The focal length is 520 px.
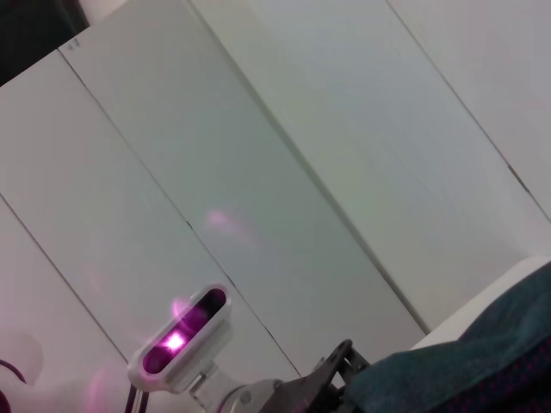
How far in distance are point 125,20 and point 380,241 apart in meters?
0.872

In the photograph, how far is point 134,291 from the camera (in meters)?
1.335

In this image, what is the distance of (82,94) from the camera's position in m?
1.357

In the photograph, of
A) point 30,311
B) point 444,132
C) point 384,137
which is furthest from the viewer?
point 30,311

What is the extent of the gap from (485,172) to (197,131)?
0.834m

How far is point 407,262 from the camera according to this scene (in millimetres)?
1180

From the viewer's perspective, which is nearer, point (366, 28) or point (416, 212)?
point (366, 28)

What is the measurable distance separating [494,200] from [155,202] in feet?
2.865

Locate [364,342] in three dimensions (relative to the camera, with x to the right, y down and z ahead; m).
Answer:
(0.218, 0.352, 1.366)

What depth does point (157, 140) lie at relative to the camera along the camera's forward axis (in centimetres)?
136.4

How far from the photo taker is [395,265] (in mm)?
1261

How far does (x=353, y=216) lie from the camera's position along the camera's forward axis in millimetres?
1310

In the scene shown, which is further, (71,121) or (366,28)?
(71,121)

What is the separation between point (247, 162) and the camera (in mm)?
1373

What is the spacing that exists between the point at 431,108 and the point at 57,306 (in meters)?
1.046

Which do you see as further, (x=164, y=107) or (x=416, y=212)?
(x=164, y=107)

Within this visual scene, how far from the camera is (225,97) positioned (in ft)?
4.529

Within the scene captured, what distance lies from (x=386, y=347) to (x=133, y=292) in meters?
0.671

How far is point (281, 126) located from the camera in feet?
4.488

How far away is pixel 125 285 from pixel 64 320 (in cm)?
17.2

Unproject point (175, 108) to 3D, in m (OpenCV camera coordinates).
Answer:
(-0.278, -0.262, 1.372)

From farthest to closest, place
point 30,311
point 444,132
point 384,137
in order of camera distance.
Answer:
point 30,311, point 384,137, point 444,132

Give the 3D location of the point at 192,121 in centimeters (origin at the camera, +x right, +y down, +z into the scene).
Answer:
(-23.3, -22.9, 137.2)
